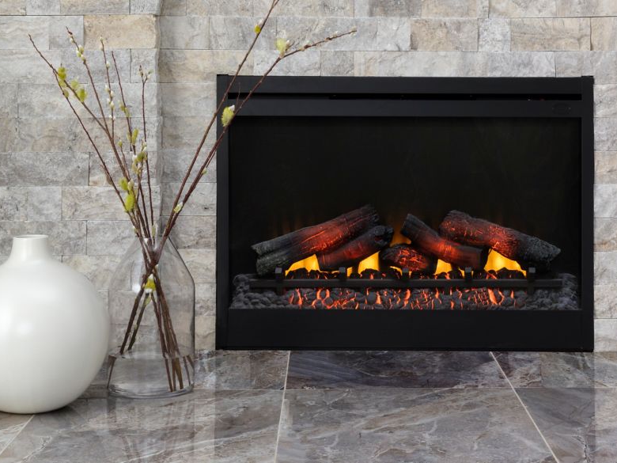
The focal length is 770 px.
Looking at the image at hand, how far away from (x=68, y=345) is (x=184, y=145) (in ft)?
3.04

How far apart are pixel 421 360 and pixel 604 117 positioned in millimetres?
1046

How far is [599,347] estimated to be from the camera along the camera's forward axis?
2671mm

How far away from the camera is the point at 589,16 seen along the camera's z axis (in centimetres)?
264

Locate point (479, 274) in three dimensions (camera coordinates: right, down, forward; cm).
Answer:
(60, 15, 270)

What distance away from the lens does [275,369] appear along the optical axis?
2.42 m

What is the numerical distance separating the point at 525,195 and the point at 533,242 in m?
0.17

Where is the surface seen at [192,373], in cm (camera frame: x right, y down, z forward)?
(-34, 41, 222)

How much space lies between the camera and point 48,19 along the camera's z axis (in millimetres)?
2499

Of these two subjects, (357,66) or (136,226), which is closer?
(136,226)

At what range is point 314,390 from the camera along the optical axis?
2202mm

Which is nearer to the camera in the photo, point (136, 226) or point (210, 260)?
point (136, 226)

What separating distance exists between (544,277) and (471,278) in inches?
10.7

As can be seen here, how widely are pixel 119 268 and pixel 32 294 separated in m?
0.29

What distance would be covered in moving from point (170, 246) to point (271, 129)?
2.14 ft

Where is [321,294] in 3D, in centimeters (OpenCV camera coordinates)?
(5, 22, 269)

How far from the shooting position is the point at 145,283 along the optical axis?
2.12 metres

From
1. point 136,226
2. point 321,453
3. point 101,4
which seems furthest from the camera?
point 101,4

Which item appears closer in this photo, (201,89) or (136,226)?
(136,226)

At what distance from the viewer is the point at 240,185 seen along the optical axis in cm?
268

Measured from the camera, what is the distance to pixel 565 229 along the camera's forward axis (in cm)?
270

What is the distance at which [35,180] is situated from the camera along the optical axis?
2531 millimetres

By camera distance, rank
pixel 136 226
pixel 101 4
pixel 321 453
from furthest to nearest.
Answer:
pixel 101 4
pixel 136 226
pixel 321 453
